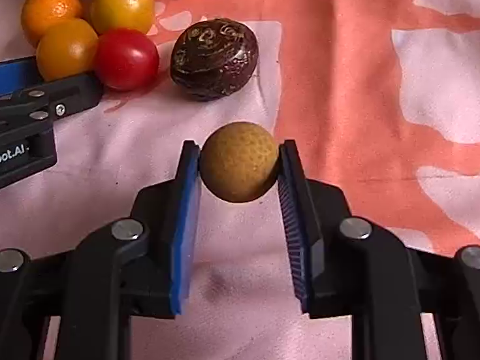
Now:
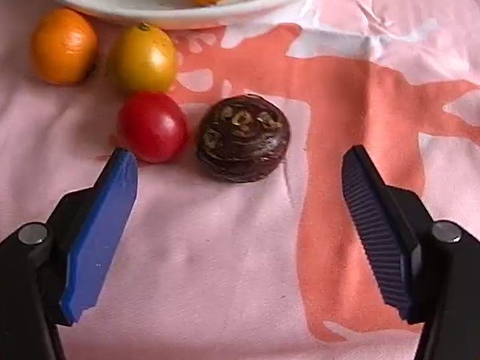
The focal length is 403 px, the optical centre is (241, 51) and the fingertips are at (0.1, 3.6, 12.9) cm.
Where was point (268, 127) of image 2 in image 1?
[231, 38]
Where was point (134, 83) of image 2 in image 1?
[105, 23]
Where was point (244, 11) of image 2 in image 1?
out of view
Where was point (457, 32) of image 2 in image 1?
out of view
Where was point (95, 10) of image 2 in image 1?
out of view
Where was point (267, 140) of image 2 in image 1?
[231, 50]
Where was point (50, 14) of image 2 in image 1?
out of view
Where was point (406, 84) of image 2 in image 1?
out of view
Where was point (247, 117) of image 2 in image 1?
[211, 33]
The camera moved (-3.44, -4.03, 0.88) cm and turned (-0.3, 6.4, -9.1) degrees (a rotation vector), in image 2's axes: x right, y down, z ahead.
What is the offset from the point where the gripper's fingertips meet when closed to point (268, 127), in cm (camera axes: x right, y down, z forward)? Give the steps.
Same point in image 1: (231, 38)
Lens distortion: small
Corrected for the turn = (231, 38) rotated by (0.3, -6.4, 9.1) degrees = (188, 31)
Shift in y = 31 − 127 = -96 px
Pixels from centre = 31 − 51 = -20 px
Depth = (focal length × move down − pixels from centre × move ahead) / shift = (403 × (-4.03) − (-20) × 0.88) / (-96) = (-1624.09 − (-17.6)) / (-96) = -1606.49 / (-96) = 16.7 cm
Right of the camera = (x − centre x) × depth / focal length = (268 − 241) × 16.7 / 403 = 1.1 cm
Down from the camera = (y − centre y) × depth / focal length = (127 − 51) × 16.7 / 403 = 3.1 cm
From the fingertips = (right, down, depth) − fingertips = (1.1, 3.1, 16.7) − (0.1, 3.6, 12.9) = (1.0, -0.5, 3.8) cm
Between the fingers? no
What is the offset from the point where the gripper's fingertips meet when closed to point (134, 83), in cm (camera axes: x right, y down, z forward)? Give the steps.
Same point in image 1: (105, 23)
Lens distortion: small
Corrected for the turn = (105, 23) rotated by (0.3, -6.4, 9.1) degrees = (60, -6)
Shift in y = -6 − 83 = -89 px
Pixels from centre = -6 − 51 = -57 px
Depth = (focal length × move down − pixels from centre × move ahead) / shift = (403 × (-4.03) − (-57) × 0.88) / (-89) = (-1624.09 − (-50.16)) / (-89) = -1573.93 / (-89) = 17.7 cm
Right of the camera = (x − centre x) × depth / focal length = (134 − 241) × 17.7 / 403 = -4.7 cm
Down from the camera = (y − centre y) × depth / focal length = (83 − 51) × 17.7 / 403 = 1.4 cm
From the fingertips = (right, down, depth) − fingertips = (-4.7, 1.4, 17.7) − (0.1, 3.6, 12.9) = (-4.8, -2.2, 4.8) cm
Between the fingers? no
